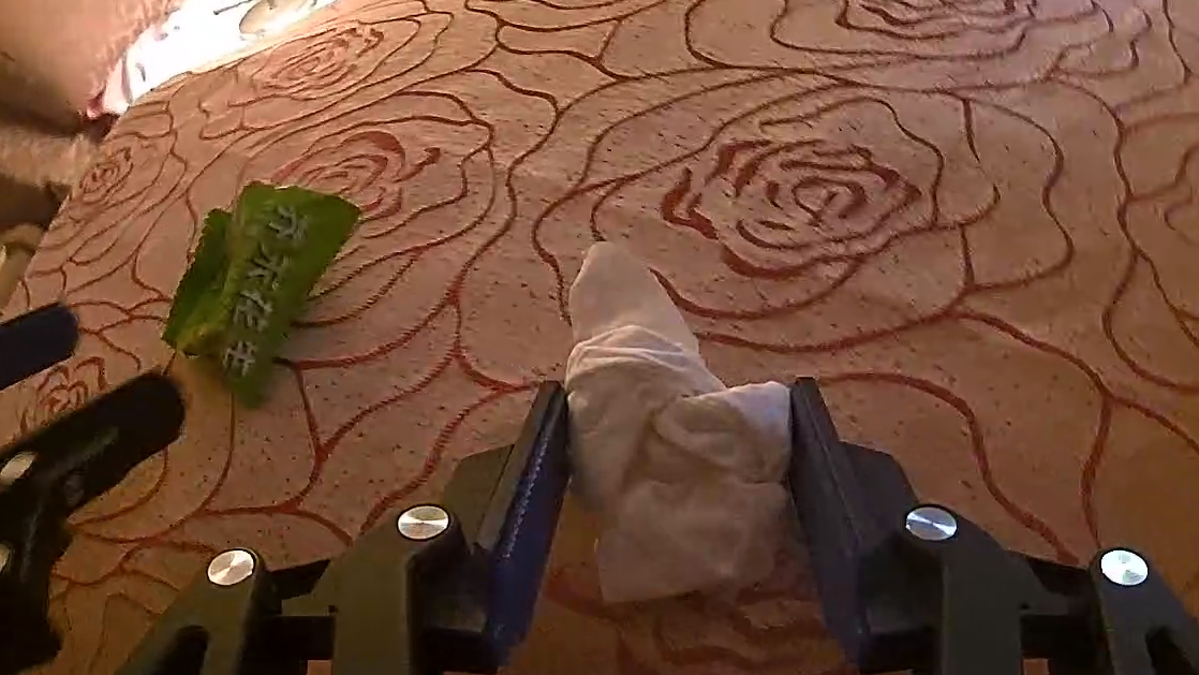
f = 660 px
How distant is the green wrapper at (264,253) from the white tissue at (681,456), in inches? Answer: 4.7
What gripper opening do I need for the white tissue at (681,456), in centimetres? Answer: 3.6
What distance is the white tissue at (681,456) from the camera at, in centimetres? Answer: 10.4
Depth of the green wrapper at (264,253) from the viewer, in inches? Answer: 5.8
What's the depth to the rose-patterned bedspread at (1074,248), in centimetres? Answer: 14.3
